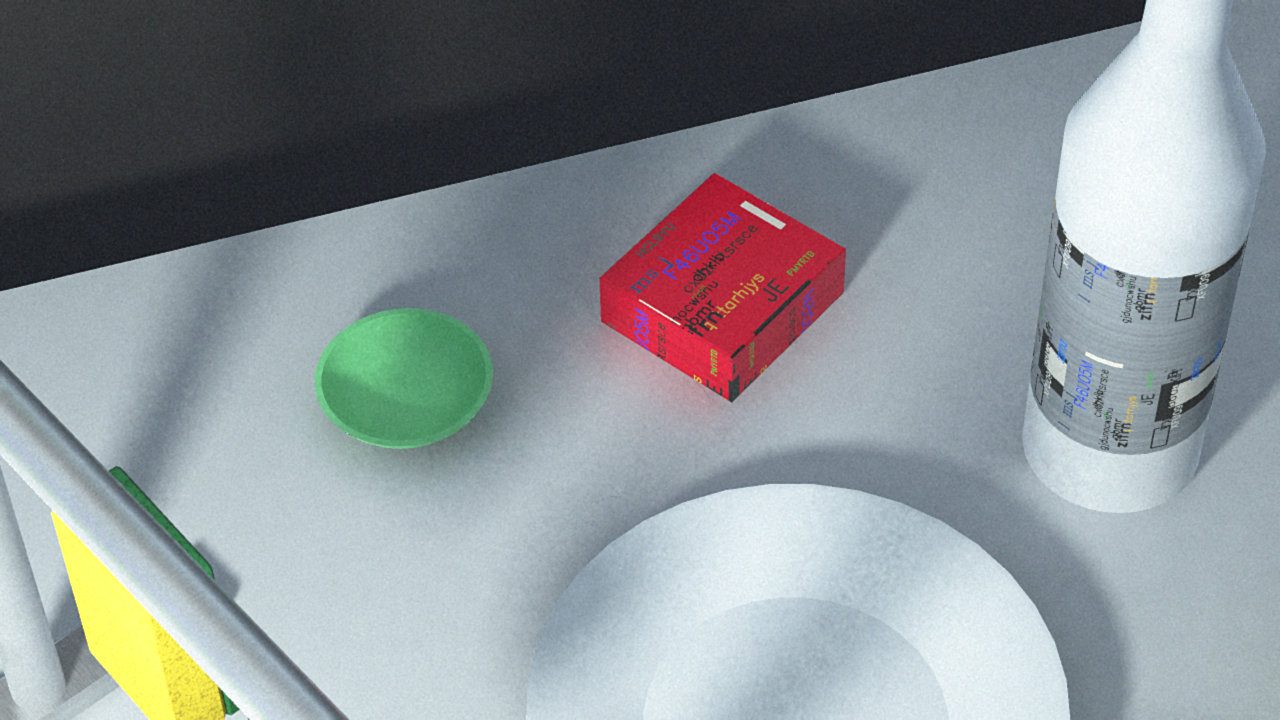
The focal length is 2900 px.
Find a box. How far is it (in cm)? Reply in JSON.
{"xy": [722, 286], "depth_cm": 126.5}
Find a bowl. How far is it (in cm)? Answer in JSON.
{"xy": [403, 377], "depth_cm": 127.0}
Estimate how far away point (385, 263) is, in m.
1.32
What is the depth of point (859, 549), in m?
1.20
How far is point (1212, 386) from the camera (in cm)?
118.6
